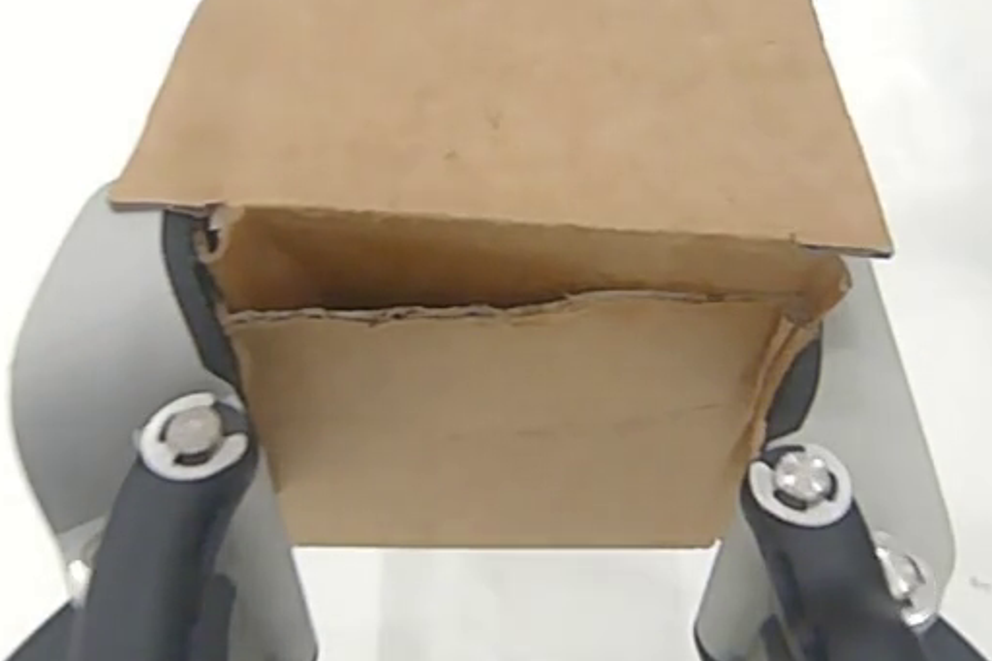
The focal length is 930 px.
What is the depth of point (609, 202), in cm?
9.8
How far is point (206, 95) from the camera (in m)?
0.108
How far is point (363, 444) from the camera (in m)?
0.118
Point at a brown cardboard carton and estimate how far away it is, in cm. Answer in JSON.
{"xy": [495, 53], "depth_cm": 11.4}
